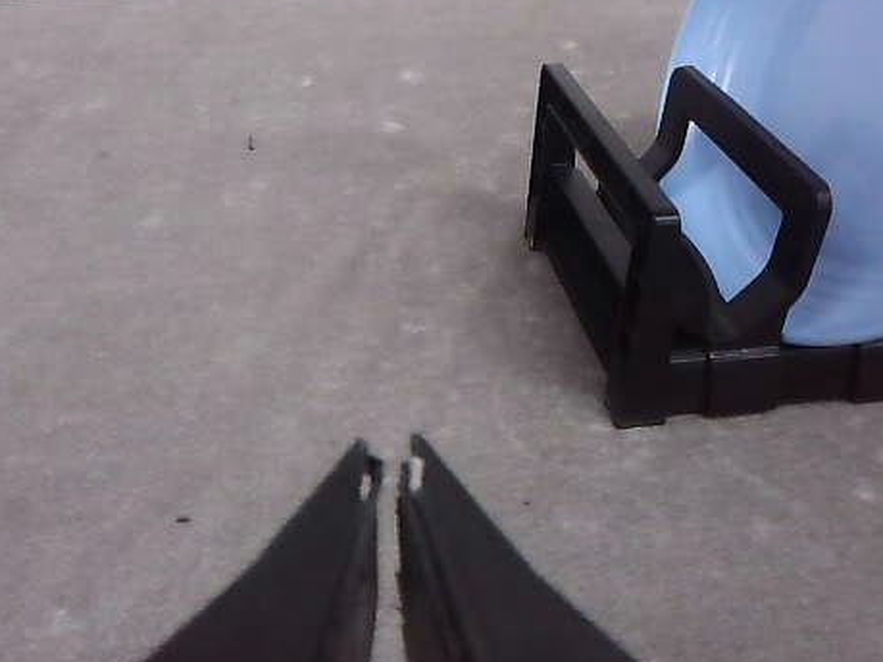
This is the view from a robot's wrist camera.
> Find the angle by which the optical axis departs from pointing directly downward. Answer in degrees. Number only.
52
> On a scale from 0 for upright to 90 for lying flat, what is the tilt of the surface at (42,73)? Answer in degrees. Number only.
90
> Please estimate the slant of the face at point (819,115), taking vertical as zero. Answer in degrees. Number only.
21
